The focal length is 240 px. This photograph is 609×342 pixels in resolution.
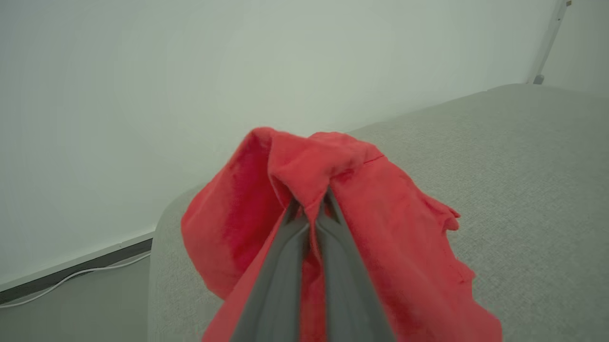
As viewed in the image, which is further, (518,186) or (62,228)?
(62,228)

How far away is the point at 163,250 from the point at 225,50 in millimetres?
426

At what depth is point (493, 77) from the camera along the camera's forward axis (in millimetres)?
918

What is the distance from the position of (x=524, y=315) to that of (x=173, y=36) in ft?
2.081

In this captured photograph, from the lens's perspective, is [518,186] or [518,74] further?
[518,74]

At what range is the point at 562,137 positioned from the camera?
31.6cm

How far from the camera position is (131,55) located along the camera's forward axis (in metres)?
0.441

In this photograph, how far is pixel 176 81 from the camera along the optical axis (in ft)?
1.633

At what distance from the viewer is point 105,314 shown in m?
0.532

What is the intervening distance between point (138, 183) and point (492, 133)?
0.740 m

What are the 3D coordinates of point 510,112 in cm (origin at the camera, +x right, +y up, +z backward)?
(35.0, 9.9, -38.4)

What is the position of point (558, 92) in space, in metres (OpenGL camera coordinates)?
(0.490, 0.150, -0.423)

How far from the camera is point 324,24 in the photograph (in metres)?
0.561

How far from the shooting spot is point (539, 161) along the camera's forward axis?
0.933 feet

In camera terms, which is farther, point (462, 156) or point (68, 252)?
point (68, 252)

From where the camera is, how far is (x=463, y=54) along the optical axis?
80.4cm

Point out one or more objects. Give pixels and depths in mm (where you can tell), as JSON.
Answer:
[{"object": "seat", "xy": [523, 166], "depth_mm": 279}, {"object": "clothing", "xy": [380, 213]}]

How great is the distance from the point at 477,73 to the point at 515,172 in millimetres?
827
